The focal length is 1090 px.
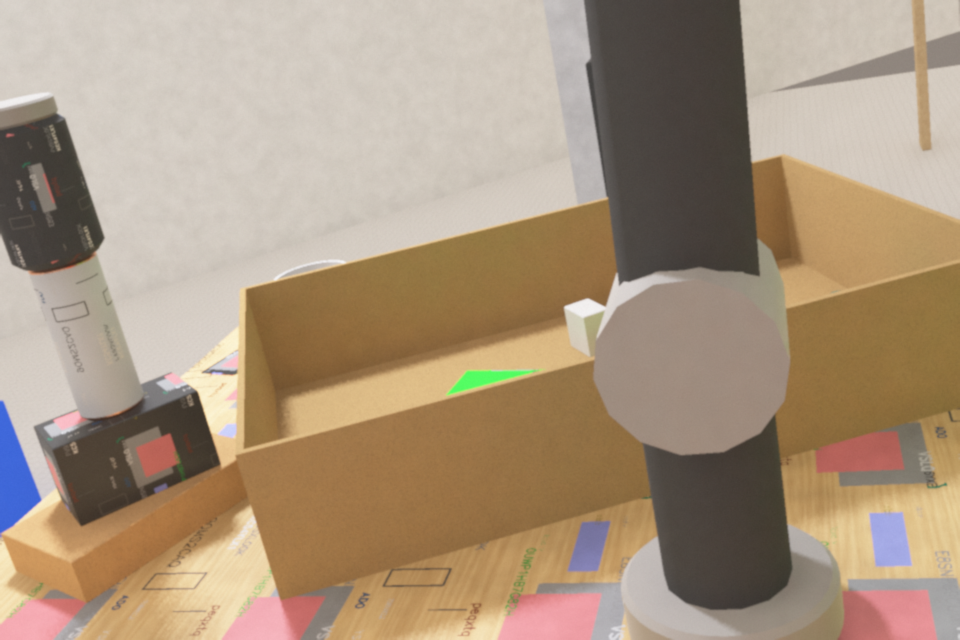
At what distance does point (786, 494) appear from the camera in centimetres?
78.7

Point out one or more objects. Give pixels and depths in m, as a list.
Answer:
- can (88, 338): 0.857 m
- block (584, 324): 1.061 m

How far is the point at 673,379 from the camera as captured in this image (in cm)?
55.9

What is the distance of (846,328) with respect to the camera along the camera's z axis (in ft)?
2.66

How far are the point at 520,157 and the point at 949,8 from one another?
104.15 inches

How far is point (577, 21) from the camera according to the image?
311.5 centimetres

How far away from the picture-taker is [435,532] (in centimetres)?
79.5

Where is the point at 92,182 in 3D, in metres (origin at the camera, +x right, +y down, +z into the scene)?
(-1.405, -0.498, 3.959)

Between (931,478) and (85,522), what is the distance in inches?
25.39

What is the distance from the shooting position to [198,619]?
2.579 feet

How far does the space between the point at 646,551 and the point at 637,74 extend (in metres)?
0.32

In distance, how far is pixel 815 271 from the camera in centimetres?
117.0

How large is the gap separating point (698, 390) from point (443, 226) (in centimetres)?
365.8

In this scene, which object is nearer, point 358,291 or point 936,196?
point 358,291

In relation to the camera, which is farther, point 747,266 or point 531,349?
point 531,349

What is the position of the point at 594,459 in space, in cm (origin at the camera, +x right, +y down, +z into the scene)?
(8.4, 10.2, 80.3)

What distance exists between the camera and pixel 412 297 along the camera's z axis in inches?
45.33

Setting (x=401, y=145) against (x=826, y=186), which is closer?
(x=826, y=186)
